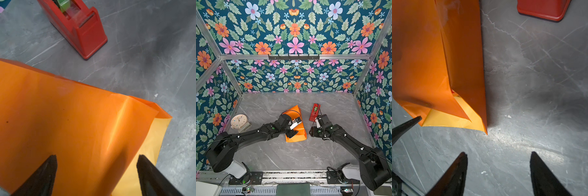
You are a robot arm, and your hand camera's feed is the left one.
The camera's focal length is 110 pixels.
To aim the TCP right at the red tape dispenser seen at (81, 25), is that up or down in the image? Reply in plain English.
In the gripper's camera frame, the direction toward the red tape dispenser seen at (81, 25) is up.

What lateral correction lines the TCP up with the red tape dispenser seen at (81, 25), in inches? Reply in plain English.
Relative to the jaws, the side-to-side position of the red tape dispenser seen at (81, 25) is 1 in to the left.

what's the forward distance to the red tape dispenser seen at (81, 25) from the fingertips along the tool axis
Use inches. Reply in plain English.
Looking down the gripper's axis, the fingertips are behind the red tape dispenser seen at (81, 25) by 5 in.

